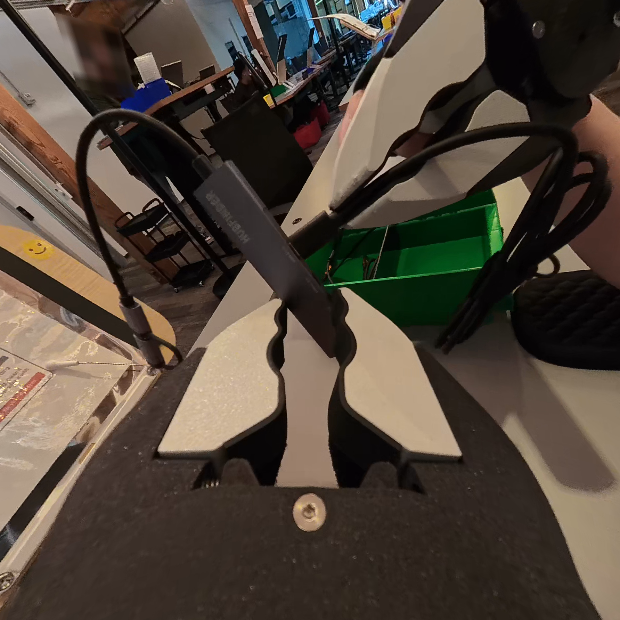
Input: Tell me the distance between the camera and point (358, 263). Answer in centimeters.
Output: About 54.7 centimetres.
Input: Tell me the distance between the camera and point (560, 401). Answer in centimeters.
Output: About 26.2 centimetres.
Input: Tell me the distance between the camera and point (474, 465). Answer in centimeters.
Output: About 6.0 centimetres.
Input: Tell me the distance between the camera and point (414, 27). Answer in centimeters.
Output: About 10.5 centimetres.
Input: Tell me the distance between the camera and point (484, 446). Answer in centimeters.
Output: About 6.3 centimetres.
Input: Tell me the distance between the camera and point (328, 477). Answer in centimeters.
Output: About 30.2 centimetres.
